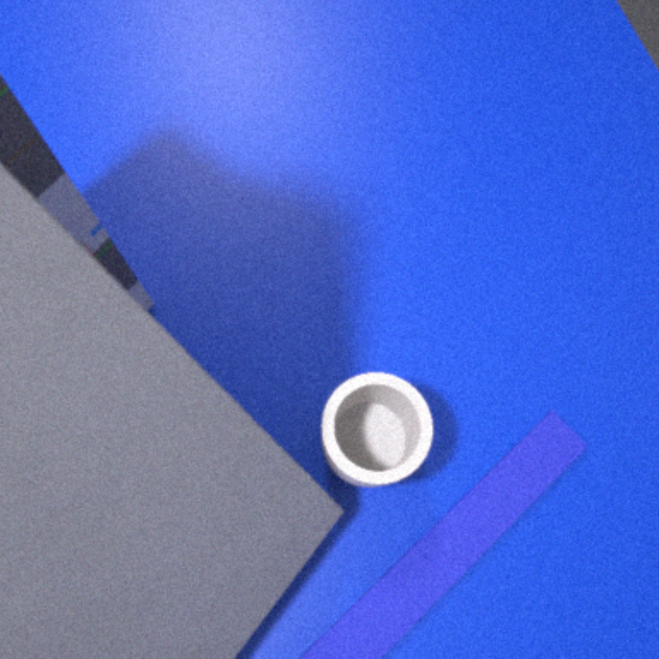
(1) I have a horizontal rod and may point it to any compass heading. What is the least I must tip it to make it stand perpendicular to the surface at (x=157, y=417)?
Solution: About 30 degrees
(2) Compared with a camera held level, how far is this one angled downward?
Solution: About 72 degrees
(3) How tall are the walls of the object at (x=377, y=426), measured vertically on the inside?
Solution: About 3 centimeters
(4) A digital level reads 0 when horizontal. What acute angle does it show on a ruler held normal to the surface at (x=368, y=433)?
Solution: About 90 degrees
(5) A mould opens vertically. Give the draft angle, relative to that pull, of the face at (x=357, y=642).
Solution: About 90 degrees
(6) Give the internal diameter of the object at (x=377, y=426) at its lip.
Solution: About 3 centimeters
